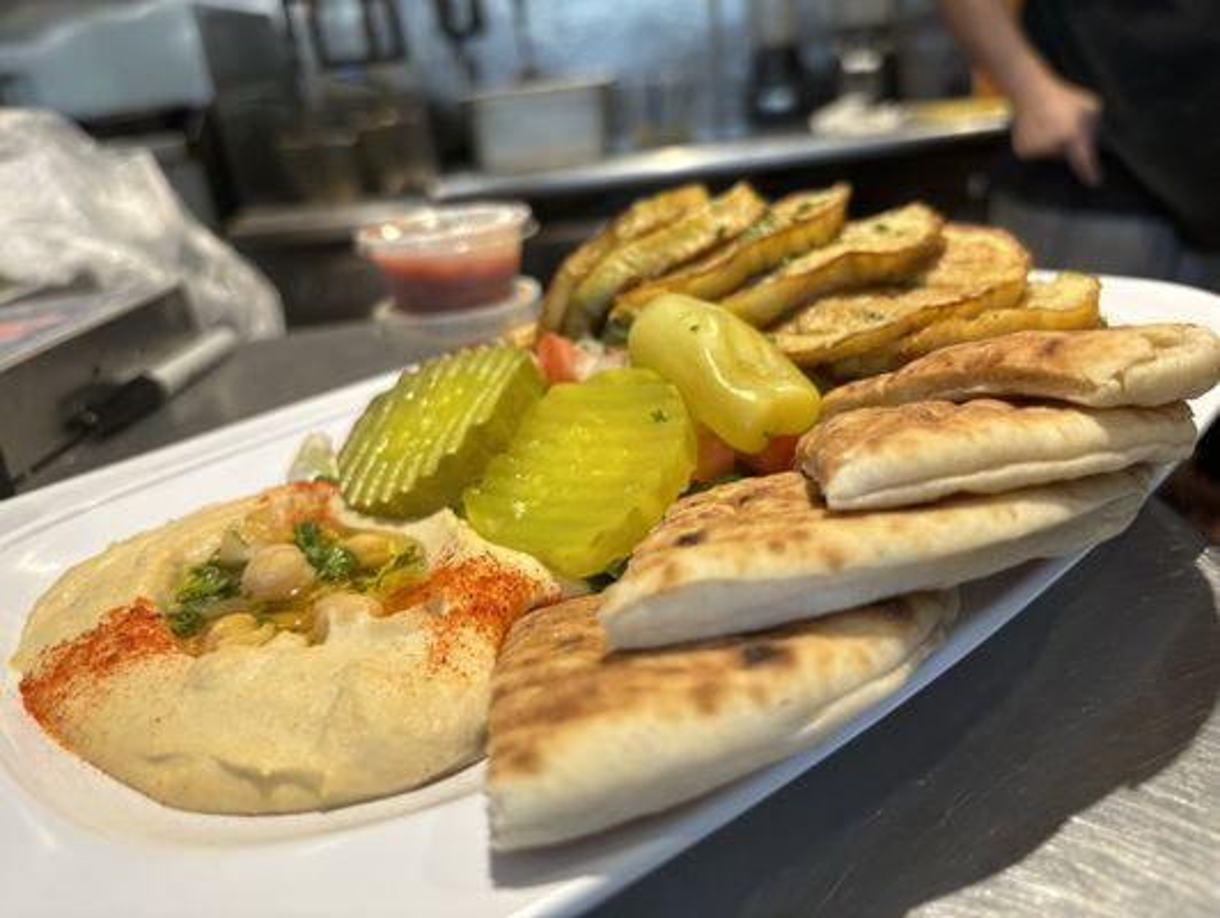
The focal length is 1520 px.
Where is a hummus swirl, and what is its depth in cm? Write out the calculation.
Location: (280, 682)
Endpoints: (24, 687), (556, 595)
Apparent size = √((556 − 24)² + (687 − 595)²) = 540 px
Real size ≈ 9.9 cm
Distance = focal length × real size ÷ apparent size = 1520 × 9.9 ÷ 540 = 27.9 cm
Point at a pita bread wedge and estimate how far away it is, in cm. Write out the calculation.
Location: (838, 551)
Endpoints: (604, 597), (1140, 501)
Apparent size = √((1140 − 604)² + (597 − 501)²) = 545 px
Real size ≈ 9.1 cm
Distance = focal length × real size ÷ apparent size = 1520 × 9.1 ÷ 545 = 25.4 cm
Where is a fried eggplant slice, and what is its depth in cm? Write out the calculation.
Location: (1023, 315)
Endpoints: (829, 372), (1099, 292)
Apparent size = √((1099 − 829)² + (372 − 292)²) = 282 px
Real size ≈ 6.2 cm
Distance = focal length × real size ÷ apparent size = 1520 × 6.2 ÷ 282 = 33.4 cm
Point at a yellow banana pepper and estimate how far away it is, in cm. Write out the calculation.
Location: (723, 370)
Endpoints: (640, 313), (806, 430)
Apparent size = √((806 − 640)² + (430 − 313)²) = 203 px
Real size ≈ 4.3 cm
Distance = focal length × real size ÷ apparent size = 1520 × 4.3 ÷ 203 = 32.2 cm
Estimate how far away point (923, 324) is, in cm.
33.7
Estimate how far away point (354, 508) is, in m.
0.344
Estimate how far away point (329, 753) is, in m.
0.265
